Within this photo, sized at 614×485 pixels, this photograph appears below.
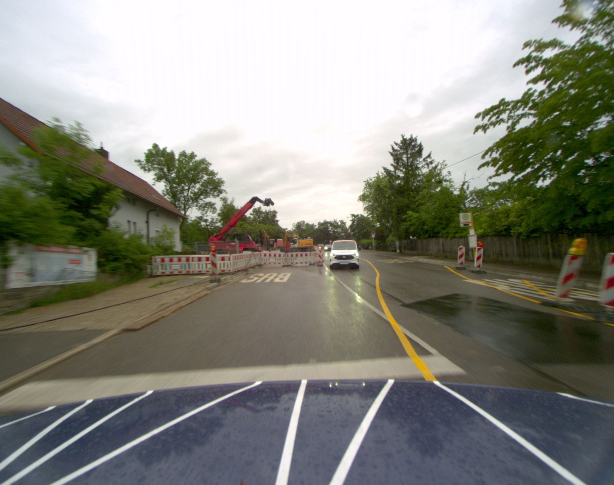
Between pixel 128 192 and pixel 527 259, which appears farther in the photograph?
pixel 128 192

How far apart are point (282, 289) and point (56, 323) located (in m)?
6.60

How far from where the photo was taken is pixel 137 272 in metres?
12.3

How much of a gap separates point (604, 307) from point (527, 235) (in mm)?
10068

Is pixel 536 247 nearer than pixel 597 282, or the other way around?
pixel 597 282

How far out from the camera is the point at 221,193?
1730 inches

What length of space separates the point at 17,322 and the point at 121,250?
15.5 ft

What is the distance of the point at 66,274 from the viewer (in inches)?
310

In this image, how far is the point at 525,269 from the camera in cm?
1296

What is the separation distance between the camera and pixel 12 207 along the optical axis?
20.7 feet

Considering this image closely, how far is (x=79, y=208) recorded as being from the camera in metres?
9.13

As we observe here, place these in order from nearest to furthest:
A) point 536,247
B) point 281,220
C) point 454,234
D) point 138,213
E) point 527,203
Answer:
1. point 536,247
2. point 527,203
3. point 138,213
4. point 454,234
5. point 281,220

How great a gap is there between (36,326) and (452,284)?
1289cm

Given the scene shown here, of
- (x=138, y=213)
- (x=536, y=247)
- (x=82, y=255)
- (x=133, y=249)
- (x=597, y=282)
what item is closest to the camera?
(x=82, y=255)

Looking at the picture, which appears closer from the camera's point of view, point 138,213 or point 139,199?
point 139,199

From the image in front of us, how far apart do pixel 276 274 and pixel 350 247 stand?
6.26 m

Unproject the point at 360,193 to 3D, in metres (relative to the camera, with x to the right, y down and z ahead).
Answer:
(10.17, -9.14, 49.25)

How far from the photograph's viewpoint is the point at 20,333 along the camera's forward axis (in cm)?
508

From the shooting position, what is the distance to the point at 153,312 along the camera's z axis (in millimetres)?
6598

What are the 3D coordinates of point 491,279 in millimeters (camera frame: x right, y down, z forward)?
(8254, 1656, 11529)

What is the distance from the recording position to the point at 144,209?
57.5ft

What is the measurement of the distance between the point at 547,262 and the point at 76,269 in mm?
19600

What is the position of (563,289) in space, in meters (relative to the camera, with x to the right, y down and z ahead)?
(5.74, 1.05, 5.76)
